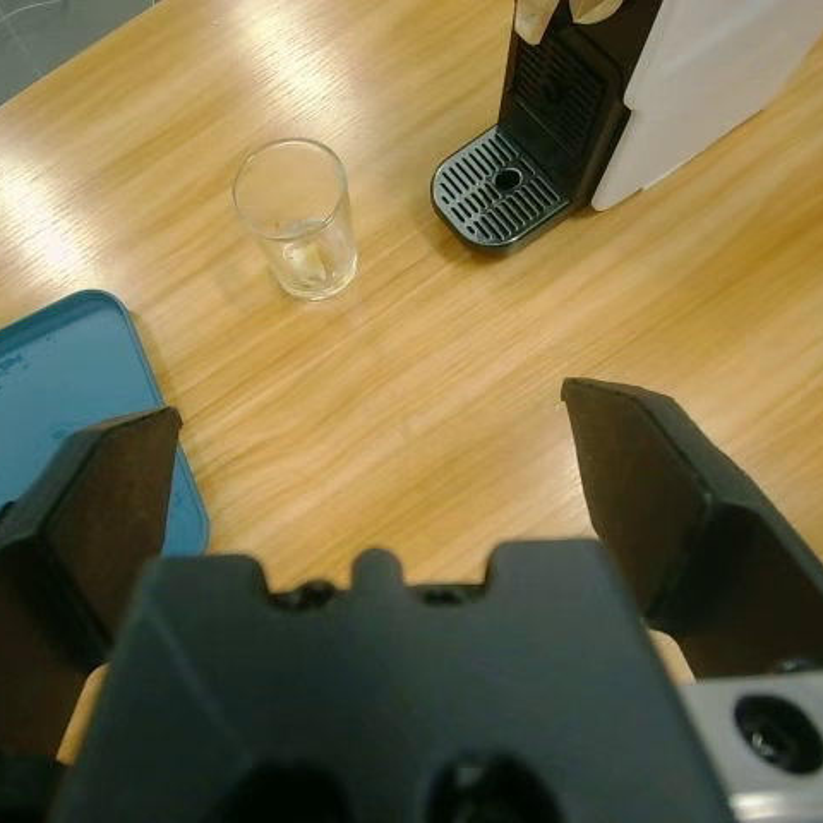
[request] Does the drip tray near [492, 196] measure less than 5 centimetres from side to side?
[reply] nope
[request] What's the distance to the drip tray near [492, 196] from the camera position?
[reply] It's roughly 364 millimetres from the lens.
